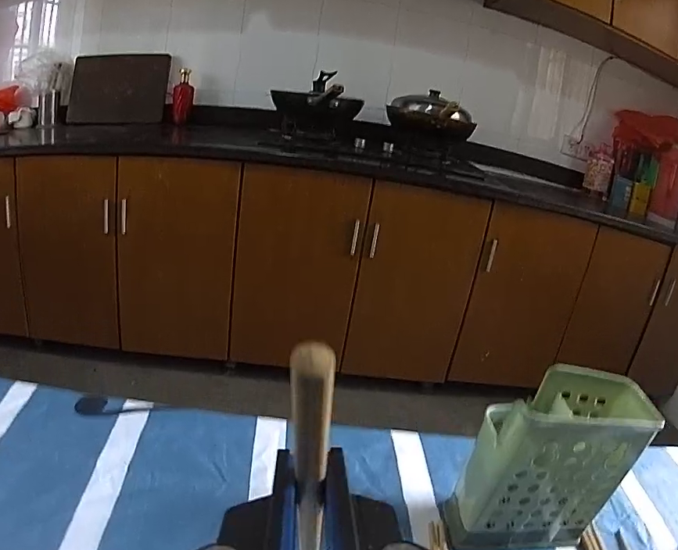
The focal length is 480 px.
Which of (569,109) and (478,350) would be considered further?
(569,109)

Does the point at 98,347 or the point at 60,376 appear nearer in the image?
the point at 60,376

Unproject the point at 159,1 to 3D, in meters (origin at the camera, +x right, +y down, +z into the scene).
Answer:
(-0.697, -1.150, 1.636)

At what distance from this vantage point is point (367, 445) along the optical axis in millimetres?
433

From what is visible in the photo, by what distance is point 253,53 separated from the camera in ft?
5.742

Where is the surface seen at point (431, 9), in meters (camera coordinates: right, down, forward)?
(0.383, -1.094, 1.727)

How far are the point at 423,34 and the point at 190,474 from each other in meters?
1.872

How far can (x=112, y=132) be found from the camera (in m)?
1.509

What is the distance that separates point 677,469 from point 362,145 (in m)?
1.317

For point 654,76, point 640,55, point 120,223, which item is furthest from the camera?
point 654,76

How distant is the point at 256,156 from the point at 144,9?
0.990 meters

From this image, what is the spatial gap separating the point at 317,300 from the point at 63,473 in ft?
3.946

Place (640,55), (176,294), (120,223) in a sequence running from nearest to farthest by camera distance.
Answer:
(120,223) < (176,294) < (640,55)

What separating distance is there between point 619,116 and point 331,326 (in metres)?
1.638

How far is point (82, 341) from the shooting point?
1.506 m

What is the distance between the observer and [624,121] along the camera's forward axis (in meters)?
1.820

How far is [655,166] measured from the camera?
1.715 m

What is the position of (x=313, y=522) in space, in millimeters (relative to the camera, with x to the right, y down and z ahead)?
(-6, 62, 110)

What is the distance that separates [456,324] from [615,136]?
121.6cm

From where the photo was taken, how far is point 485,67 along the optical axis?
1814 millimetres

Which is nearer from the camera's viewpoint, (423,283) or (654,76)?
(423,283)

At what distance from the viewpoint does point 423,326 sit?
157.6 centimetres

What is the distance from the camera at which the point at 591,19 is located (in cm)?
142.3
